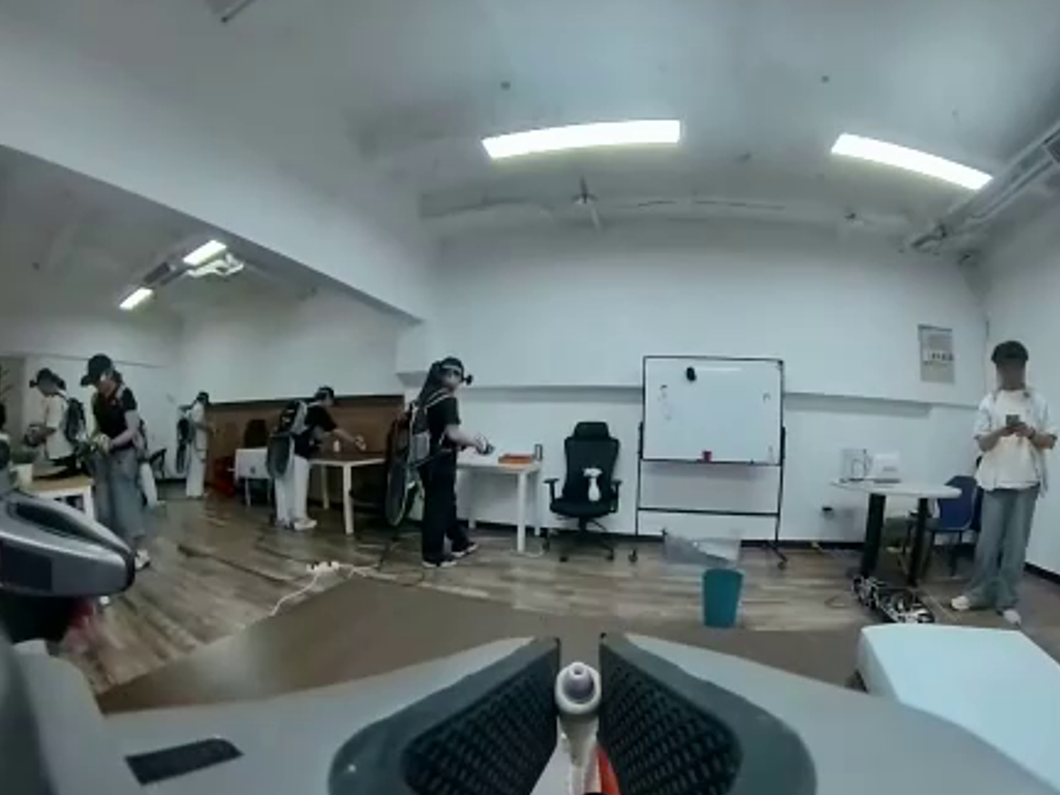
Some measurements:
Width of the whiteboard please. -> 1.17 m
So how far away from us is the whiteboard in this picture? -> 3.01 m
